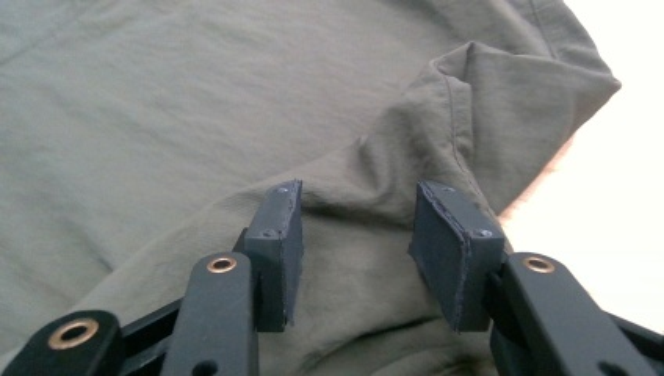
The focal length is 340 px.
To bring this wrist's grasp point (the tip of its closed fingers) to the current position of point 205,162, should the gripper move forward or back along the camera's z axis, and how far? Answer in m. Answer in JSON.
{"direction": "forward", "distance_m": 0.025}

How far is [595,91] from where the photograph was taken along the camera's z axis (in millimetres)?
115

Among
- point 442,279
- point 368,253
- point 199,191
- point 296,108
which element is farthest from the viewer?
point 296,108

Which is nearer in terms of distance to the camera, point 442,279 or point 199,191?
point 442,279

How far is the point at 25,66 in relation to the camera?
0.569 feet

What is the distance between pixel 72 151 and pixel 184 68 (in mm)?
63

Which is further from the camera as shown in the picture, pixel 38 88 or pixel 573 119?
pixel 38 88

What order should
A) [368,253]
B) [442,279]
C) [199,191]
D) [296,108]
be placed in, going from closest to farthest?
[442,279], [368,253], [199,191], [296,108]

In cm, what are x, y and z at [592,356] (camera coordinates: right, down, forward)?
(3.6, 2.3, 4.6)

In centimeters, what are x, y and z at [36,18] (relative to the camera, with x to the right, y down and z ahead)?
(-16.1, -9.3, 18.5)

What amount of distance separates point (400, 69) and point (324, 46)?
4.0 cm

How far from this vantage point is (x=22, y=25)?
0.183 m

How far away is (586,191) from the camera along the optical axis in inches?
4.88

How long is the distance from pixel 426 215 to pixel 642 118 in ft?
0.401

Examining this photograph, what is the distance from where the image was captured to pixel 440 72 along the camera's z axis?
0.131m

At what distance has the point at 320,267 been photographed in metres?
0.099

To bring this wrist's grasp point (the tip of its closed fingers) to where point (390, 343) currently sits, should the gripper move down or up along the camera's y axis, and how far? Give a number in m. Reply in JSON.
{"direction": "down", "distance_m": 0.035}

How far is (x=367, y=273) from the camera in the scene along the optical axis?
0.097 m

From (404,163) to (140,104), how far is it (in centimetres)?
12.9

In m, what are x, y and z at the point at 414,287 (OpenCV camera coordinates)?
(0.023, 0.027, 0.093)

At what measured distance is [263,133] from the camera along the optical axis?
0.477ft

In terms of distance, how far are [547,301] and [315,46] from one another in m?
0.154

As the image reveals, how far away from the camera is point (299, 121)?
14.9 centimetres

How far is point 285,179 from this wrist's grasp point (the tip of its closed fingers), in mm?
28

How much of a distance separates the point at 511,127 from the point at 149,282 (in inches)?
4.89

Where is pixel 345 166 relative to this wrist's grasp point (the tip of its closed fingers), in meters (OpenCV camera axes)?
(-0.004, -0.014, 0.010)

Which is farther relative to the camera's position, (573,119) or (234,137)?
(234,137)
